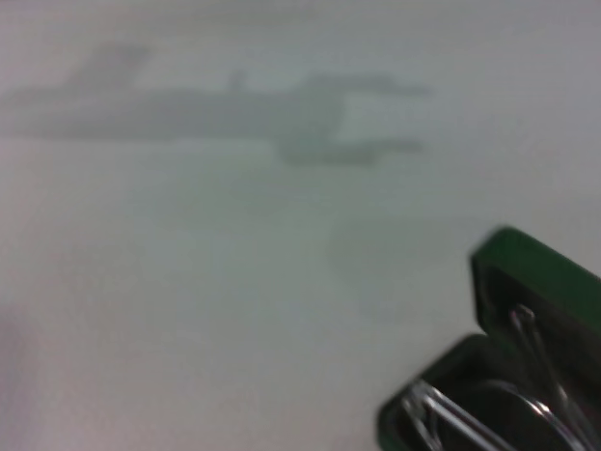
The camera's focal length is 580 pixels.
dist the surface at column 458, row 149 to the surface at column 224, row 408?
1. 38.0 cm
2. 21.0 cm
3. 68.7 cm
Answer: 2
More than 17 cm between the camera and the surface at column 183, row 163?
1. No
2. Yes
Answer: 2
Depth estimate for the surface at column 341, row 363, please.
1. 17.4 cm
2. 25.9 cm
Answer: 2
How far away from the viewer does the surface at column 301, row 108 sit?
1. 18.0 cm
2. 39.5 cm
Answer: 2
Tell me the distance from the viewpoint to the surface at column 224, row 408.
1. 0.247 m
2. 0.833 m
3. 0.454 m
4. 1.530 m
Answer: 1
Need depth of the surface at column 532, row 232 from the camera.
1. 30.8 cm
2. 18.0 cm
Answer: 1
